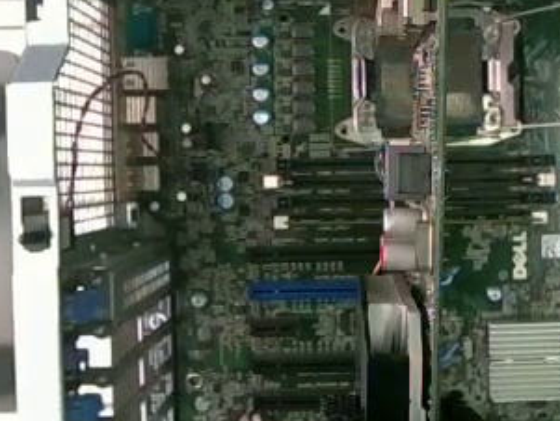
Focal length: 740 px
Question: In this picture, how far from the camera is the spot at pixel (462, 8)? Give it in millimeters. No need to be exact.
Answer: ~391 millimeters

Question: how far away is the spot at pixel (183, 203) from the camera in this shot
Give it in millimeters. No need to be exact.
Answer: ~413 millimeters

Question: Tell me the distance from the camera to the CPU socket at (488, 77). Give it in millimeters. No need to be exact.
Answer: ~390 millimeters

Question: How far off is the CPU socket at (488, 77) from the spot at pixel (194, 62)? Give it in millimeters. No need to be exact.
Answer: ~161 millimeters

